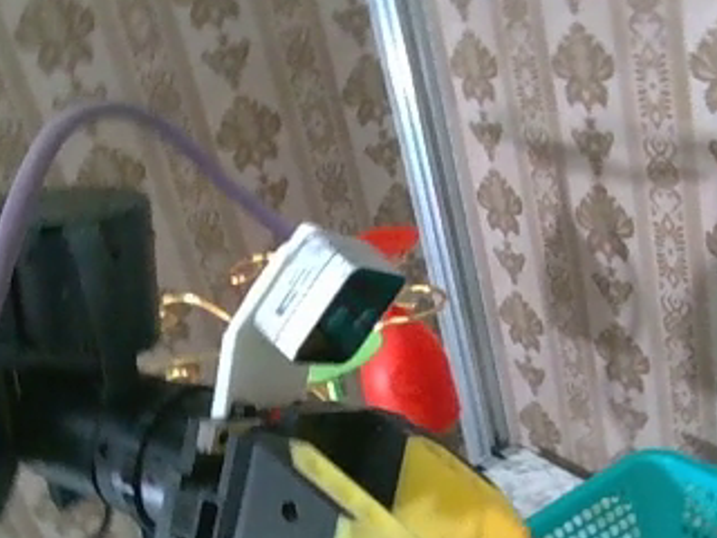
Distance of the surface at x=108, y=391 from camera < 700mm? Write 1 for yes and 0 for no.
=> 1
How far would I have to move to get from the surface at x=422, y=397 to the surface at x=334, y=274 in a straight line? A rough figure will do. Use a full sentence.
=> A straight line from the surface at x=422, y=397 to the surface at x=334, y=274 would be 467mm long.
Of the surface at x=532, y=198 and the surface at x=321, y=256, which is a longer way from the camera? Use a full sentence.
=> Of the two, the surface at x=532, y=198 and the surface at x=321, y=256, the farther is the surface at x=532, y=198.
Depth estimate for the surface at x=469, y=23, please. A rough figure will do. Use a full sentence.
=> In this image, the depth of the surface at x=469, y=23 is roughly 825mm.
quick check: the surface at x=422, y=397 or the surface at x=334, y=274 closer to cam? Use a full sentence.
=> The nearer to the camera, of the surface at x=422, y=397 and the surface at x=334, y=274, is the surface at x=334, y=274.
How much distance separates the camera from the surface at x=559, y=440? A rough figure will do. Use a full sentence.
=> The depth of the surface at x=559, y=440 is 960mm.
